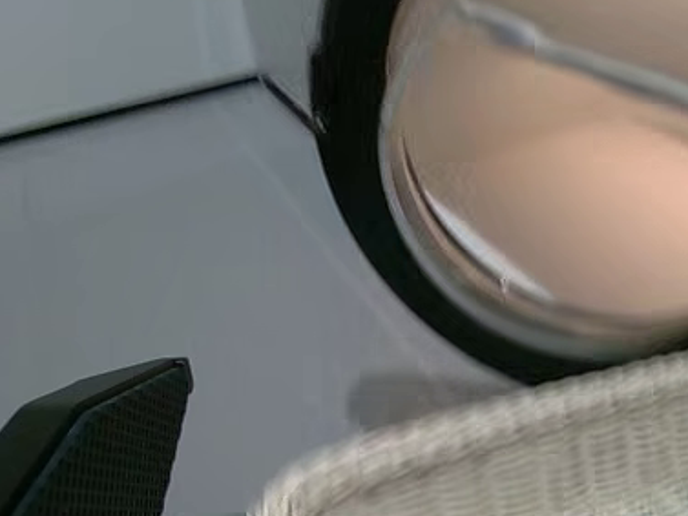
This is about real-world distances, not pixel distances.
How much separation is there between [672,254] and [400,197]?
16.6 centimetres

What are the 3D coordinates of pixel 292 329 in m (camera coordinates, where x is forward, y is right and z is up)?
(0.982, -0.068, -0.098)

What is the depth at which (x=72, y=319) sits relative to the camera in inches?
41.77

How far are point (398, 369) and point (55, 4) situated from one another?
1.176 meters

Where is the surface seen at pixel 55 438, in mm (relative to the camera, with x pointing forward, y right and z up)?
(80, -32, -20)

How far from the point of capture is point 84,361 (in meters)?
0.979

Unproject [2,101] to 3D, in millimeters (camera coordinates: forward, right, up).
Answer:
(1650, -735, 337)

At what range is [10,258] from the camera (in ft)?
4.057

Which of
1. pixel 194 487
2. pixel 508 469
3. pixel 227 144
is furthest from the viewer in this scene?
pixel 227 144

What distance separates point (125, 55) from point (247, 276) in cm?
82.6

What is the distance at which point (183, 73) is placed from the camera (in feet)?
5.727

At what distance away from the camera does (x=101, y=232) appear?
4.175ft

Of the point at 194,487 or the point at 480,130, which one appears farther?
the point at 194,487

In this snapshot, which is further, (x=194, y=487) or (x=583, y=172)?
(x=194, y=487)

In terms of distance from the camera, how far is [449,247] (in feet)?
1.515

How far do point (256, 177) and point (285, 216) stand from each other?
166mm

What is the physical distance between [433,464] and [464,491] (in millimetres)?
20

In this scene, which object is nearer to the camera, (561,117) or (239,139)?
(561,117)

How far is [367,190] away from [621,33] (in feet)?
0.710

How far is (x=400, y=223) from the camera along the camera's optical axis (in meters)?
0.449

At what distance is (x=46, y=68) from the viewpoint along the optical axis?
5.406ft

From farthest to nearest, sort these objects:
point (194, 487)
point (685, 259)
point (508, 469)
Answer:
point (194, 487) → point (685, 259) → point (508, 469)

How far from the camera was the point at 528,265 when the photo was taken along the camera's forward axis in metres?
0.446
